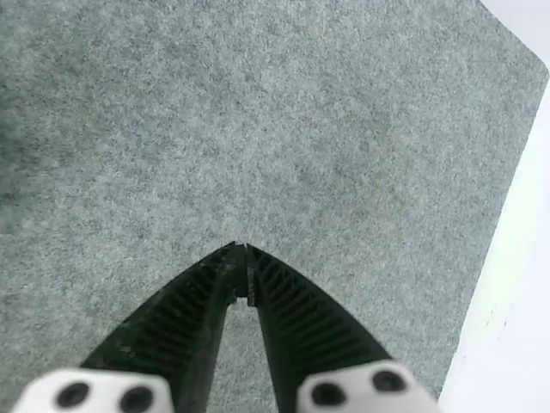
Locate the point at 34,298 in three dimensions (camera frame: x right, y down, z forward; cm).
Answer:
(-12.6, 5.2, 21.1)

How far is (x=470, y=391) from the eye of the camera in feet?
1.16

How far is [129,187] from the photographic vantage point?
0.23 meters

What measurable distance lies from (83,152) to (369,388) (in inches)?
7.70

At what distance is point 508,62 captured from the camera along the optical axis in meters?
0.35

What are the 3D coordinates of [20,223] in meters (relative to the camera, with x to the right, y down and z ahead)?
(-0.131, 0.012, 0.205)

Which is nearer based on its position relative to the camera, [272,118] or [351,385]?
[351,385]

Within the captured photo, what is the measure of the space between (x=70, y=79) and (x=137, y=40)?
43 millimetres

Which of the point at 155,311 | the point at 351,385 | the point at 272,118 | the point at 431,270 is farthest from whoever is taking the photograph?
the point at 431,270

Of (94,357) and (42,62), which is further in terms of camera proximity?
(42,62)

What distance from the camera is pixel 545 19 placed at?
0.37 m

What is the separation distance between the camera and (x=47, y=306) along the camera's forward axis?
0.21 meters

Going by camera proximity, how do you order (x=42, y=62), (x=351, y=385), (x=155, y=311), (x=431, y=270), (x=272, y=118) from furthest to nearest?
(x=431, y=270), (x=272, y=118), (x=42, y=62), (x=155, y=311), (x=351, y=385)

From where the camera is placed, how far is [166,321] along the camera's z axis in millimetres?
95

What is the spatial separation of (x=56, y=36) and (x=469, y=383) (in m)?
0.41

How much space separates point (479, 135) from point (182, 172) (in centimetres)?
26.2

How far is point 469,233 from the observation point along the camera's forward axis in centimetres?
34.6

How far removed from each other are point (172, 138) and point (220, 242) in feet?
0.23

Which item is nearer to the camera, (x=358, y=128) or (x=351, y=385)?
(x=351, y=385)

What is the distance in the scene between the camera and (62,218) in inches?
8.39

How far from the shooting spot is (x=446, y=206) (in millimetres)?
333

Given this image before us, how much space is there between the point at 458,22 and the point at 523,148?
0.447 ft

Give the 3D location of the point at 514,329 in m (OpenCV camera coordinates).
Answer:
(0.221, 0.116, 0.354)
